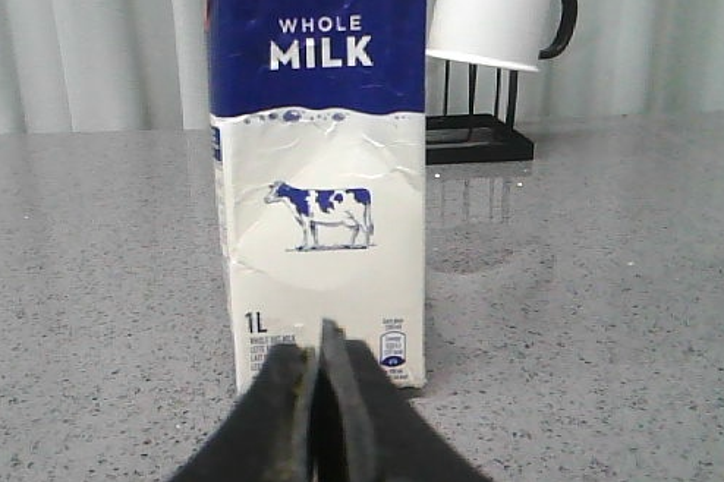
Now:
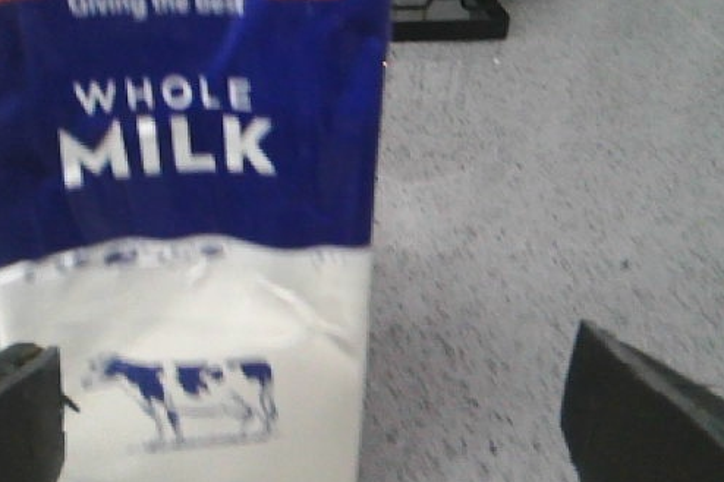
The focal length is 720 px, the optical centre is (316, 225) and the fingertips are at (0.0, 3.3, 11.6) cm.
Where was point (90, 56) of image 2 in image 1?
[287, 5]
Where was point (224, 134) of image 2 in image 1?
[347, 45]
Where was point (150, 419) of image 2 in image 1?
[300, 228]
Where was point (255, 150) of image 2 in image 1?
[362, 52]
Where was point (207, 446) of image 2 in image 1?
[332, 249]
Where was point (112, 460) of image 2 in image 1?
[277, 259]
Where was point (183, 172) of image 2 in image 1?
[326, 67]
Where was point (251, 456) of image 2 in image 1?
[358, 259]
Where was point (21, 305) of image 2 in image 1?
[241, 138]
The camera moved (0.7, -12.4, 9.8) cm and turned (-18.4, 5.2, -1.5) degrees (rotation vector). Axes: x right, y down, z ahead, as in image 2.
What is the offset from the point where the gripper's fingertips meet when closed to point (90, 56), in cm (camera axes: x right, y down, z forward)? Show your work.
In image 1: (287, 5)
Lens distortion: small
With the camera's turn undone = (287, 5) rotated by (18.4, -5.2, 1.5) degrees = (220, -292)
Disparity in y = -292 − 56 = -348 px
Pixels from centre = -292 − 225 = -517 px
Depth = (focal length × move down − pixels from centre × move ahead) ÷ disparity = (720 × (-12.4) − (-517) × 9.8) ÷ (-348) = (-8928 − (-5066.6)) ÷ (-348) = -3861.4 ÷ (-348) = 11.1 cm
Right of the camera = (x − centre x) × depth ÷ focal length = (90 − 316) × 11.1 ÷ 720 = -3.5 cm
Down from the camera = (y − centre y) × depth ÷ focal length = (56 − 225) × 11.1 ÷ 720 = -2.6 cm
From the fingertips = (right, down, depth) − fingertips = (-3.5, -2.6, 11.1) − (0.0, 3.3, 11.6) = (-3.5, -5.9, -0.5) cm
Between the fingers? no
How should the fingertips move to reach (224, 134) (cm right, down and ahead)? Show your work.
In image 1: (347, 45)
Lens distortion: small
With the camera's turn undone = (347, 45) rotated by (18.4, -5.2, 1.5) degrees = (290, -232)
Disparity in y = -232 − 134 = -366 px
Pixels from centre = -232 − 225 = -457 px
Depth = (focal length × move down − pixels from centre × move ahead) ÷ disparity = (720 × (-12.4) − (-457) × 9.8) ÷ (-366) = (-8928 − (-4478.6)) ÷ (-366) = -4449.4 ÷ (-366) = 12.2 cm
Right of the camera = (x − centre x) × depth ÷ focal length = (224 − 316) × 12.2 ÷ 720 = -1.6 cm
Down from the camera = (y − centre y) × depth ÷ focal length = (134 − 225) × 12.2 ÷ 720 = -1.5 cm
From the fingertips = (right, down, depth) − fingertips = (-1.6, -1.5, 12.2) − (0.0, 3.3, 11.6) = (-1.6, -4.8, 0.6) cm
Between the fingers? no
